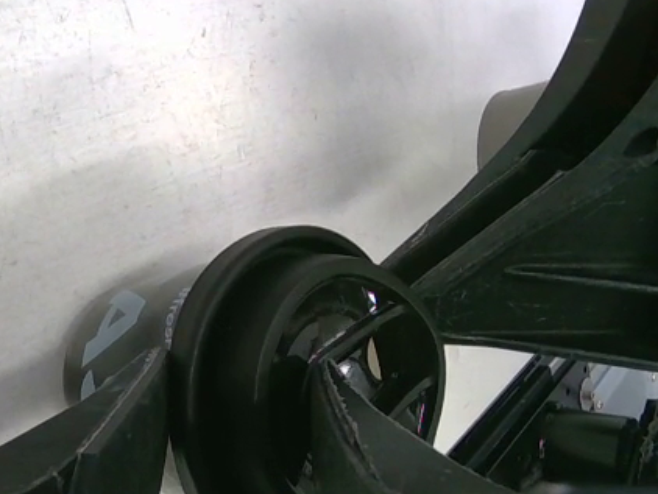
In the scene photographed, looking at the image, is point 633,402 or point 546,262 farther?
point 633,402

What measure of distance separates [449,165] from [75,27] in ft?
0.828

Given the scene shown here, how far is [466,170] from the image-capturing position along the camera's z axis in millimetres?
421

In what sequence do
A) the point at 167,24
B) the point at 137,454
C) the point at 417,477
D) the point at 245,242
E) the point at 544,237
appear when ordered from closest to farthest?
the point at 417,477 < the point at 137,454 < the point at 245,242 < the point at 544,237 < the point at 167,24

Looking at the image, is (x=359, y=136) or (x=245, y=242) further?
(x=359, y=136)

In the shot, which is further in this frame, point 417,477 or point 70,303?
point 70,303

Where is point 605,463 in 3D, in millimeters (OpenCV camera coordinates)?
(193, 153, 440)

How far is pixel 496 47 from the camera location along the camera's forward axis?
18.10 inches

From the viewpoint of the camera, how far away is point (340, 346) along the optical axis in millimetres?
155

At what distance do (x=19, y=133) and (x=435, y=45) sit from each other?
0.275m

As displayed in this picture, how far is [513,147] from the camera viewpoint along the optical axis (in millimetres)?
209

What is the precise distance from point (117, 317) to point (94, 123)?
2.78 inches

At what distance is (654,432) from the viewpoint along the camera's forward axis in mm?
423

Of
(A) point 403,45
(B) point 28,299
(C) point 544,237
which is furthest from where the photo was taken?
(A) point 403,45

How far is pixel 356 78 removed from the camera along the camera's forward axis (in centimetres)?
33.6

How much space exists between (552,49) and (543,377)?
0.873 ft

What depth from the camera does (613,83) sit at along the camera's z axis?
0.664 ft

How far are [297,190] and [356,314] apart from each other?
0.143 metres

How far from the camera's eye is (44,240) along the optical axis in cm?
20.1

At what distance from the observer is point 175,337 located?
13.7 cm

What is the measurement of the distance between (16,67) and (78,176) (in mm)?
40

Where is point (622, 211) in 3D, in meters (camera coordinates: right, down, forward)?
(0.076, -0.009, 0.170)

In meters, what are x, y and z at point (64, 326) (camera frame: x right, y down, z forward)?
(-0.092, 0.028, 0.204)
